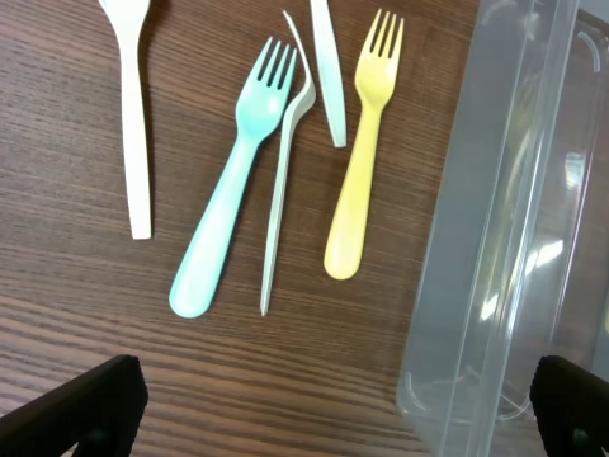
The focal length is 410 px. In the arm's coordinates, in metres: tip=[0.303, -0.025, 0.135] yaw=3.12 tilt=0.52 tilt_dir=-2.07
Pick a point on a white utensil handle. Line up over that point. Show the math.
White utensil handle: at (133, 128)
Spot straight below the gripper: (273, 287)
Error right in the image ≈ -0.074 m
Error up in the image ≈ 0.085 m
Image right, in the arm's axes = (cos(yaw), sin(yaw)) = (cos(3.12), sin(3.12)) = (-1.000, 0.022)
Image up, in the arm's axes = (-sin(yaw), cos(yaw)) = (-0.022, -1.000)
Move = error right × image right + error up × image up = -0.074 × (-1.000, 0.022) + 0.085 × (-0.022, -1.000) = (0.072, -0.087) m
Goal = tip + move = (0.303, -0.025) + (0.072, -0.087) = (0.375, -0.112) m
Length of the move = √(0.072² + (-0.087)²) = 0.113 m
Lined up before moving (within 0.02 m)? 0.113 ≥ 0.02, so no
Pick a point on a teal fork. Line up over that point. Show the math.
Teal fork: at (263, 95)
Spot straight below the gripper: (273, 287)
Error right in the image ≈ -0.007 m
Error up in the image ≈ 0.109 m
Image right, in the arm's axes = (cos(yaw), sin(yaw)) = (cos(3.12), sin(3.12)) = (-1.000, 0.022)
Image up, in the arm's axes = (-sin(yaw), cos(yaw)) = (-0.022, -1.000)
Move = error right × image right + error up × image up = -0.007 × (-1.000, 0.022) + 0.109 × (-0.022, -1.000) = (0.005, -0.109) m
Goal = tip + move = (0.303, -0.025) + (0.005, -0.109) = (0.308, -0.134) m
Length of the move = √(0.005² + (-0.109)²) = 0.109 m
Lined up before moving (within 0.02 m)? 0.109 ≥ 0.02, so no
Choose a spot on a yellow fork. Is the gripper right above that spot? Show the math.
Yellow fork: at (376, 74)
Spot straight below the gripper: (273, 287)
Error right in the image ≈ 0.060 m
Error up in the image ≈ 0.128 m
Image right, in the arm's axes = (cos(yaw), sin(yaw)) = (cos(3.12), sin(3.12)) = (-1.000, 0.022)
Image up, in the arm's axes = (-sin(yaw), cos(yaw)) = (-0.022, -1.000)
Move = error right × image right + error up × image up = 0.060 × (-1.000, 0.022) + 0.128 × (-0.022, -1.000) = (-0.063, -0.127) m
Goal = tip + move = (0.303, -0.025) + (-0.063, -0.127) = (0.240, -0.152) m
Length of the move = √((-0.063)² + (-0.127)²) = 0.142 m
Lined up (within 0.02 m)? 0.142 ≥ 0.02, so no
